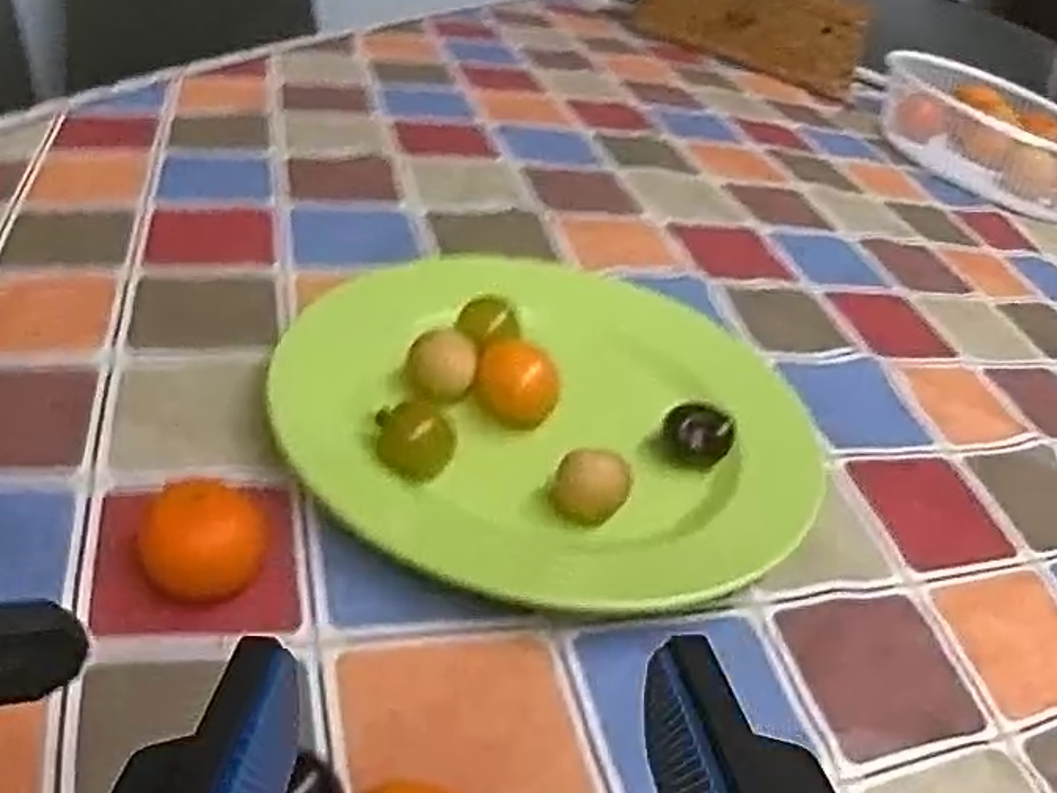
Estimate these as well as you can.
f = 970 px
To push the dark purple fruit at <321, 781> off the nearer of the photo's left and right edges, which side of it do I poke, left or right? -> Right.
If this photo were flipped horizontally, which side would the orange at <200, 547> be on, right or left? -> Right.
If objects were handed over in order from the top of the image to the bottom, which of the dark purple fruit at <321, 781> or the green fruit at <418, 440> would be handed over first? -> The green fruit.
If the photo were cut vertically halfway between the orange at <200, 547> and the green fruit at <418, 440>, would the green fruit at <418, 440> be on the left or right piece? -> Right.
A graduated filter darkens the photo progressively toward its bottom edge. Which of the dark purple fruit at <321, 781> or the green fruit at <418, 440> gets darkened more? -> The dark purple fruit.
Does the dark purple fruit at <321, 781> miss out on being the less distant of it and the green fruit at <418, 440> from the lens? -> No.
